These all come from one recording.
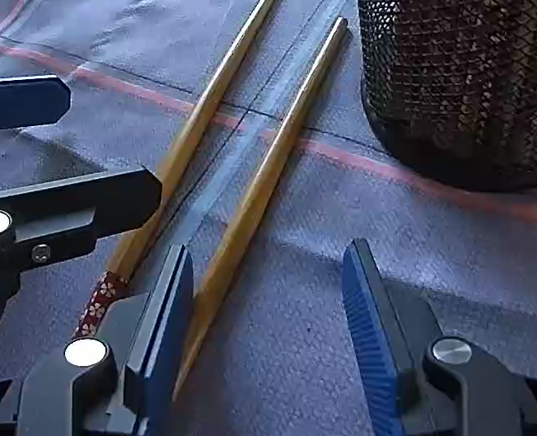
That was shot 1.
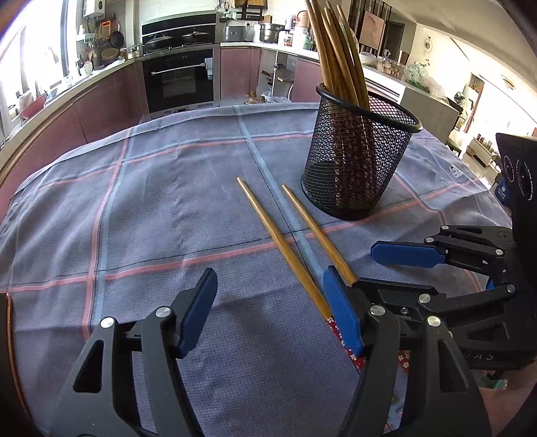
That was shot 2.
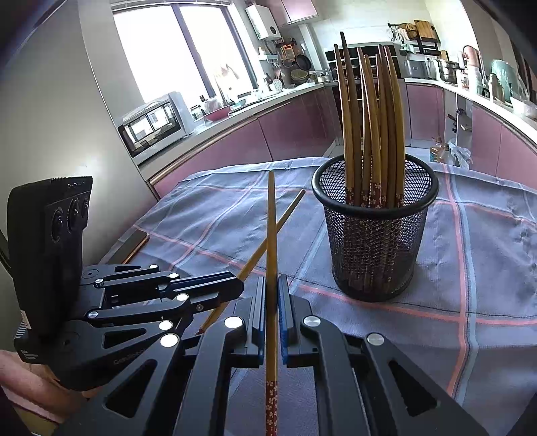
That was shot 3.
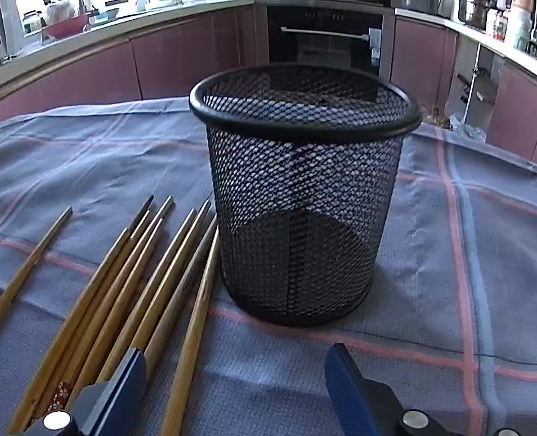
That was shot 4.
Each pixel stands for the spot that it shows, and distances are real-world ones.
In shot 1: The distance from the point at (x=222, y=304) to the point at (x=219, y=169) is 46 mm.
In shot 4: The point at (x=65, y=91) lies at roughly 784 mm from the camera.
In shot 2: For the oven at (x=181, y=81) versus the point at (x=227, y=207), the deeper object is the oven at (x=181, y=81).
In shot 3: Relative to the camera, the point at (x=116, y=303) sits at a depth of 123 mm.
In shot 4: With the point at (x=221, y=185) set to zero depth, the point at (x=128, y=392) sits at -50 mm.
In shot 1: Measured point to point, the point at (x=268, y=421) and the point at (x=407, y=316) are 48 mm apart.
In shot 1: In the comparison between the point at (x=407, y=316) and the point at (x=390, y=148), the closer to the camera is the point at (x=407, y=316).
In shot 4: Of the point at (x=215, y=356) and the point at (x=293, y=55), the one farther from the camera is the point at (x=293, y=55).
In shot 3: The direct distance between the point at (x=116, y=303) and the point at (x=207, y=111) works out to 1599 mm.
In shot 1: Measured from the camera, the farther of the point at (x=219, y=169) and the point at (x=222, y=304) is the point at (x=219, y=169).
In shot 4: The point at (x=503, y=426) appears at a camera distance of 105 mm.
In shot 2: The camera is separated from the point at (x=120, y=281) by 117 mm.
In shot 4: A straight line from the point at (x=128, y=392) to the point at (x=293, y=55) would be 2476 mm long.
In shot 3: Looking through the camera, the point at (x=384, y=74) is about 119 mm away.
